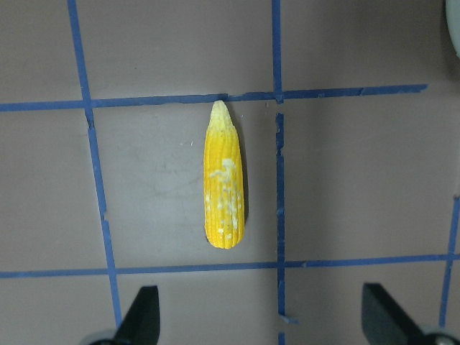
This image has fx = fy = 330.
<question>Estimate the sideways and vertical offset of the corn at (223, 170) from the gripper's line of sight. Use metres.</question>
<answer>left: 0.023, up: 0.036</answer>
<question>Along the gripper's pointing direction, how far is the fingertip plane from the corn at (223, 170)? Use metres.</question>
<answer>0.239</answer>
